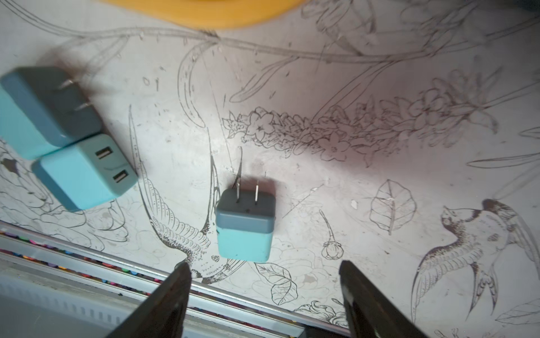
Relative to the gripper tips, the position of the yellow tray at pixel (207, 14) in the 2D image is higher.
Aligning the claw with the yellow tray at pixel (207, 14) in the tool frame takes 1.3 in left and 4.4 in up.
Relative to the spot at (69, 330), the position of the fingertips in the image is higher.
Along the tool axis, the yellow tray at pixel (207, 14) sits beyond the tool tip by 2.6 in.
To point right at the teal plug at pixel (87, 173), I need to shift 4.6 in left and 1.1 in up.
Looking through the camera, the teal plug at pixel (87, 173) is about 4.8 in away.
